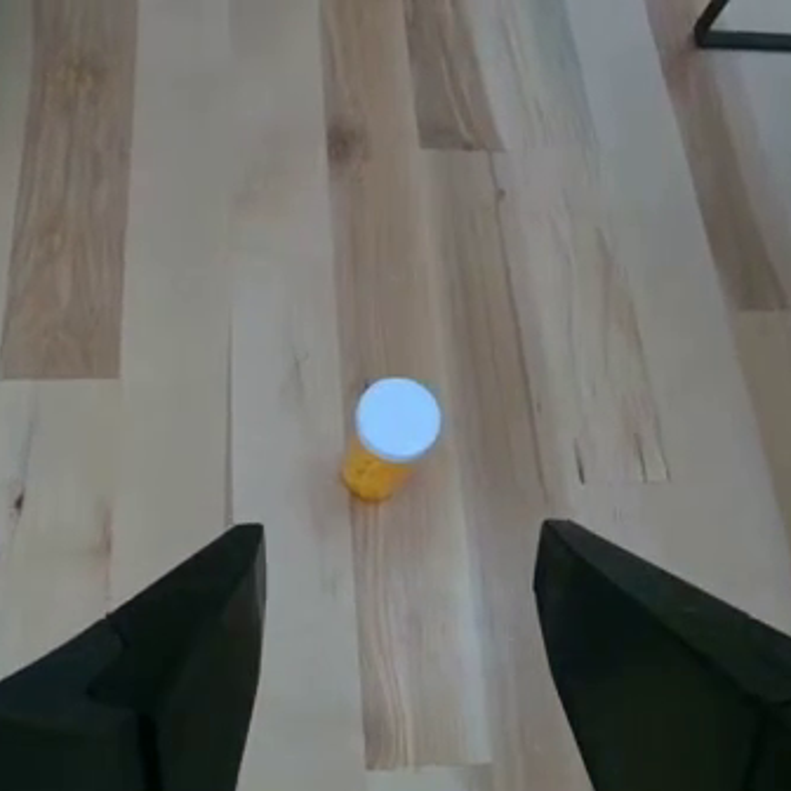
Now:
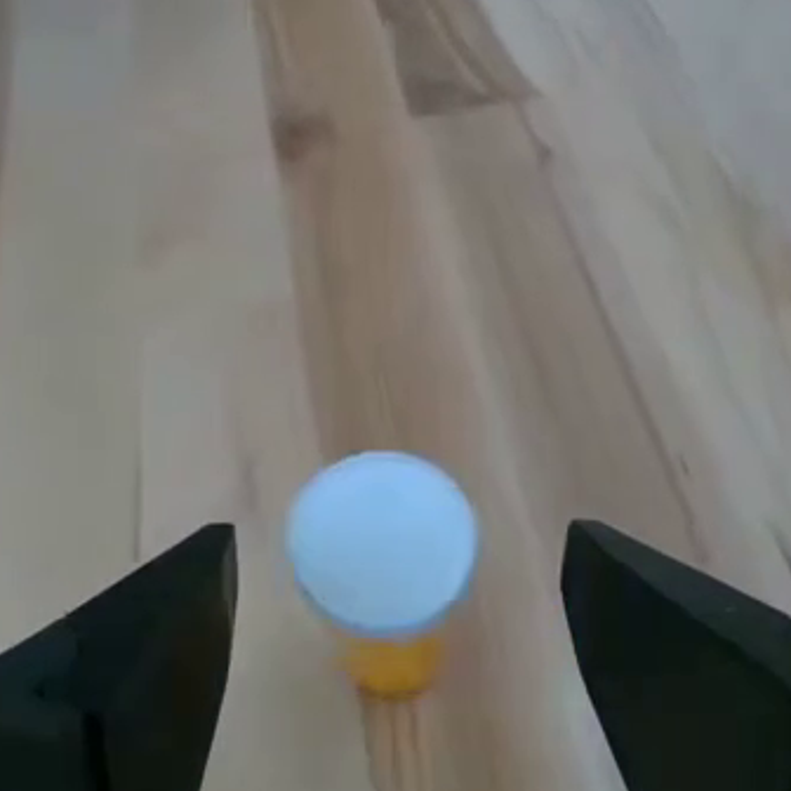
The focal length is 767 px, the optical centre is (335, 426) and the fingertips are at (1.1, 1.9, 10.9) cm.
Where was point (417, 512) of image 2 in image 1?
[419, 410]
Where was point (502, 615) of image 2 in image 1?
[435, 467]
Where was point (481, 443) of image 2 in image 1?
[433, 372]
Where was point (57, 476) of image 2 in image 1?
[180, 348]
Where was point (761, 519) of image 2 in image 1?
[571, 439]
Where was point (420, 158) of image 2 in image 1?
[421, 181]
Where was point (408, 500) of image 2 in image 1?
[416, 403]
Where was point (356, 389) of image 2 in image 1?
[365, 329]
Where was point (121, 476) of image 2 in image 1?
[220, 354]
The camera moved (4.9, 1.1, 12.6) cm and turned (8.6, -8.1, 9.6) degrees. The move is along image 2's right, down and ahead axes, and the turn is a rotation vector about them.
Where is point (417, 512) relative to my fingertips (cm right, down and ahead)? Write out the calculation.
Match in image 1: (419, 410)
Lens distortion: small
Corrected for the turn = (419, 410) rotated by (-8.6, 8.1, -9.6) degrees = (538, 503)
Shift in x = 538 - 417 = 121 px
Pixels from centre = 538 - 335 = 203 px
Depth = (focal length × move right - pixels from centre × move ahead) / shift = (767 × 4.9 - 203 × 12.6) / 121 = (3758.3 - 2557.8) / 121 = 1200.5 / 121 = 9.9 cm
Right of the camera = (x - centre x) × depth / focal length = (417 - 335) × 9.9 / 767 = 1.1 cm
Down from the camera = (y - centre y) × depth / focal length = (512 - 426) × 9.9 / 767 = 1.1 cm
From the fingertips = (right, down, depth) - fingertips = (1.1, 1.1, 9.9) - (1.1, 1.9, 10.9) = (0.0, -0.8, -1.0) cm
If I closed now, would that point be between the fingertips? maybe
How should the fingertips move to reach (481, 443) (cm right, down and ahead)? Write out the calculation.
Match in image 1: (433, 372)
Lens distortion: small
Corrected for the turn = (433, 372) rotated by (-8.6, 8.1, -9.6) degrees = (545, 462)
Shift in x = 545 - 481 = 64 px
Pixels from centre = 545 - 335 = 210 px
Depth = (focal length × move right - pixels from centre × move ahead) / shift = (767 × 4.9 - 210 × 12.6) / 64 = (3758.3 - 2646) / 64 = 1112.3 / 64 = 17.4 cm
Right of the camera = (x - centre x) × depth / focal length = (481 - 335) × 17.4 / 767 = 3.3 cm
Down from the camera = (y - centre y) × depth / focal length = (443 - 426) × 17.4 / 767 = 0.4 cm
From the fingertips = (right, down, depth) - fingertips = (3.3, 0.4, 17.4) - (1.1, 1.9, 10.9) = (2.2, -1.5, 6.5) cm
If I closed now, would that point be between the fingertips? no
